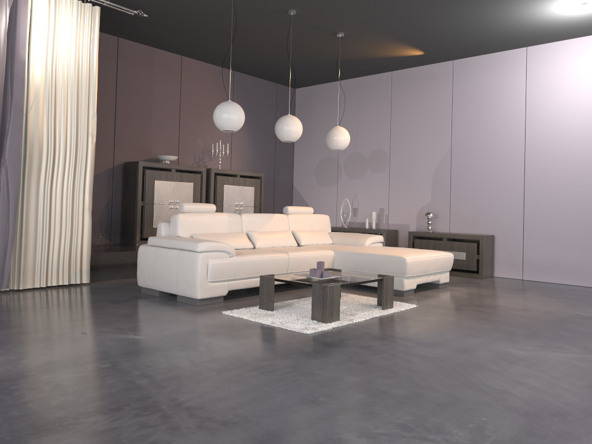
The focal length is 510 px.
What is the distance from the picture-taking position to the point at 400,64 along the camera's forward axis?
7.56 metres

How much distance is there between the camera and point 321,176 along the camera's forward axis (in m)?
8.80

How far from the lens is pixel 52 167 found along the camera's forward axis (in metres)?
4.93

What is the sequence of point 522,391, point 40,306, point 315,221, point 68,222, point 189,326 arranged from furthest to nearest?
point 315,221
point 68,222
point 40,306
point 189,326
point 522,391

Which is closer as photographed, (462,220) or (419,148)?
(462,220)

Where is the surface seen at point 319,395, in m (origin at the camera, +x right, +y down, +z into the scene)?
(0.11, 0.88, 2.28)

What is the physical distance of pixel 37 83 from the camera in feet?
15.8

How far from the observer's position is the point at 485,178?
6.91 m

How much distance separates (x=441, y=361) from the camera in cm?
285

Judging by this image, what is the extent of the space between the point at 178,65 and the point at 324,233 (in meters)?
3.29

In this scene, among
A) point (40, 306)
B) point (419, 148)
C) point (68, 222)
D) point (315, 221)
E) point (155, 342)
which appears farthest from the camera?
point (419, 148)

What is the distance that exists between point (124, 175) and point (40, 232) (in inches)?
77.4

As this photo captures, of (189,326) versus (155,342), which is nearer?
(155,342)

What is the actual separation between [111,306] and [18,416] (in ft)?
7.17

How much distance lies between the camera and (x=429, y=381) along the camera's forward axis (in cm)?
250

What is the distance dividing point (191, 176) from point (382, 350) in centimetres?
462

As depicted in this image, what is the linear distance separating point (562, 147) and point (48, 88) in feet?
19.1

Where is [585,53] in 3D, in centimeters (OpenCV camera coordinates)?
(349, -172, 616)

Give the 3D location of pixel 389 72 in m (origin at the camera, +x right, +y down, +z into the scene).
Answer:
(1.46, -1.93, 7.97)

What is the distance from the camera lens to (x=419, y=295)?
5.12m

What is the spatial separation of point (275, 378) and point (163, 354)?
0.73 m

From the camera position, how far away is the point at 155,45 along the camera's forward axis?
275 inches

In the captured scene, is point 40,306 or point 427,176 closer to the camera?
point 40,306
